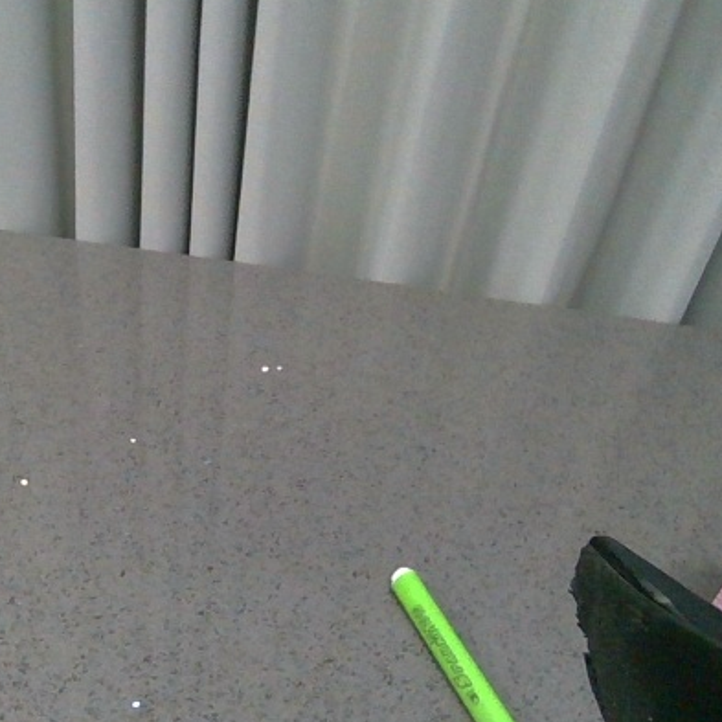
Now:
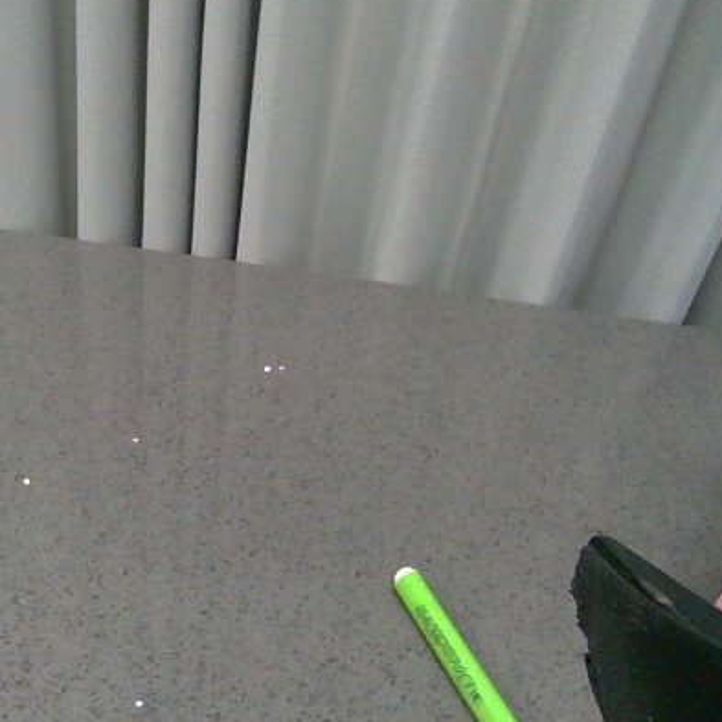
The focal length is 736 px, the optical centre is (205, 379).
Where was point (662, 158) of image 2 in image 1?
[659, 158]
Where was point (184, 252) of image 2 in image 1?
[182, 252]
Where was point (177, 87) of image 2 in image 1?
[174, 87]
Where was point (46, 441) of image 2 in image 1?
[44, 442]
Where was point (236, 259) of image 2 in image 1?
[233, 260]
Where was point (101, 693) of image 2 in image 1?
[98, 694]
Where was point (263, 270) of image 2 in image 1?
[261, 271]
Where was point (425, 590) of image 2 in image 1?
[422, 590]
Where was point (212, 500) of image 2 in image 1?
[209, 501]
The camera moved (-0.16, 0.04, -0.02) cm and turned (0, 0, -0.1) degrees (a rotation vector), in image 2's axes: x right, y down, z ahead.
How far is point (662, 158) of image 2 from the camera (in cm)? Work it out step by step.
In image 1: (659, 158)
Lens distortion: small
Corrected for the turn = (659, 158) rotated by (0, 0, 0.1) degrees = (659, 159)
Shift in x = 659 - 662 = -3 px, too small to triangulate
Estimated depth: about 62.7 cm
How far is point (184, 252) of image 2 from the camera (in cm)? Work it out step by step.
In image 1: (182, 252)
Lens distortion: small
Corrected for the turn = (182, 252) rotated by (0, 0, 0.1) degrees = (182, 252)
Shift in x = 182 - 184 = -2 px, too small to triangulate
Estimated depth: about 74.9 cm
